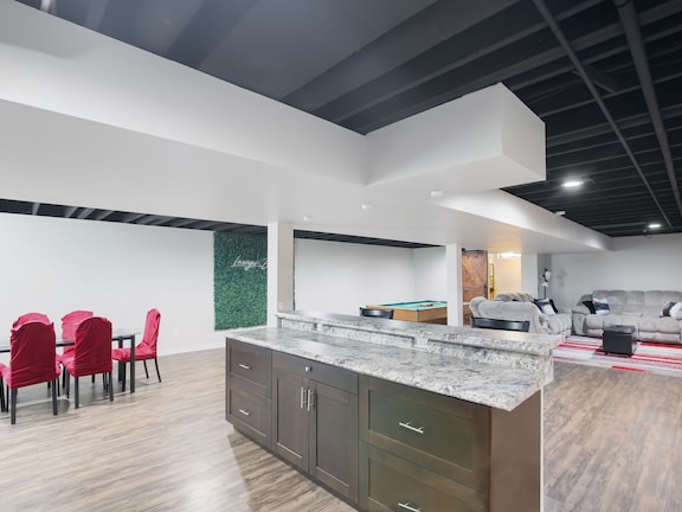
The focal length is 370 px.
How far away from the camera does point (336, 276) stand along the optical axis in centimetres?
987

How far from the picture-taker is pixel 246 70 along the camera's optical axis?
1892mm

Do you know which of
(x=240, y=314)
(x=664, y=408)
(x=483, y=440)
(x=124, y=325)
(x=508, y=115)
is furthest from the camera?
(x=240, y=314)

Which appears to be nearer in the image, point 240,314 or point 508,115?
point 508,115

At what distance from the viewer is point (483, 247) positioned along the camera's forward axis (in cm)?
827

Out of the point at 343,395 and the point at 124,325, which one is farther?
the point at 124,325

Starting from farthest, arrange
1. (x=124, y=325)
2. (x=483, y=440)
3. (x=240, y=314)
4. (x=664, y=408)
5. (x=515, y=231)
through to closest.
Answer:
(x=240, y=314)
(x=124, y=325)
(x=515, y=231)
(x=664, y=408)
(x=483, y=440)

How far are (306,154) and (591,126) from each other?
2049mm

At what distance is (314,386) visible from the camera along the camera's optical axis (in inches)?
98.0

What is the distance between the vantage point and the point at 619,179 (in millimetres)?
4116

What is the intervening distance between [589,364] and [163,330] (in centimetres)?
752

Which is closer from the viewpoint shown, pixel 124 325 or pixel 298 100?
pixel 298 100

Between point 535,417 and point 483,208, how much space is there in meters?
2.61

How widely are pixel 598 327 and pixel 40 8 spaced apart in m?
10.7

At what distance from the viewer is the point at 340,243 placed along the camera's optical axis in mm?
9992

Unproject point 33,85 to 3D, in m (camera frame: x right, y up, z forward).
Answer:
(-1.20, 0.67, 1.45)

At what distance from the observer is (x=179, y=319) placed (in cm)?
712

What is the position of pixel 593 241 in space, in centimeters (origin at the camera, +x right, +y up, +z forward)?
(563, 33, 829)

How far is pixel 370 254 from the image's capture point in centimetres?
1075

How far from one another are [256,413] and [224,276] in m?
5.05

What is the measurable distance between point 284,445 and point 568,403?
3.44 metres

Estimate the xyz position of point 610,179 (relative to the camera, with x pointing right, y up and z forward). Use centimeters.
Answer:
(296, 84, 408)

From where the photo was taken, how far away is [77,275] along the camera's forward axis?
6.07 meters
